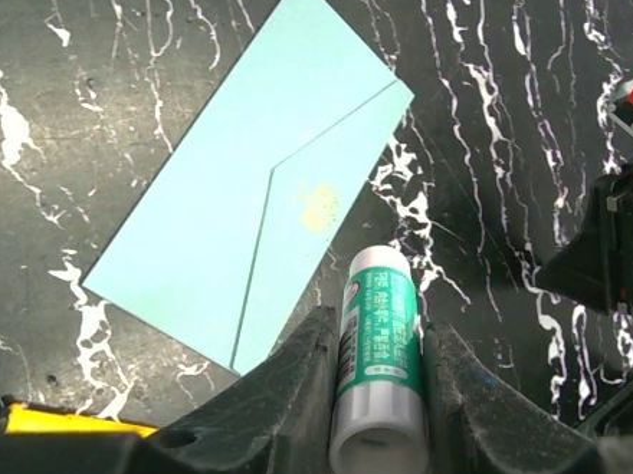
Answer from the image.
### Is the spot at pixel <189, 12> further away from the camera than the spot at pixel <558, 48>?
No

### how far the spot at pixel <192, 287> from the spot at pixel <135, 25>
Approx. 14.0 centimeters

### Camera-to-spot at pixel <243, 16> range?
Approx. 36.4 centimeters

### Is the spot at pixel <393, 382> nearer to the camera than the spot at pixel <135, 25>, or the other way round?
The spot at pixel <393, 382>

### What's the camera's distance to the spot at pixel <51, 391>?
Approx. 31.4 centimeters

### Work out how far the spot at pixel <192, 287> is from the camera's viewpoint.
Approx. 34.7 centimeters

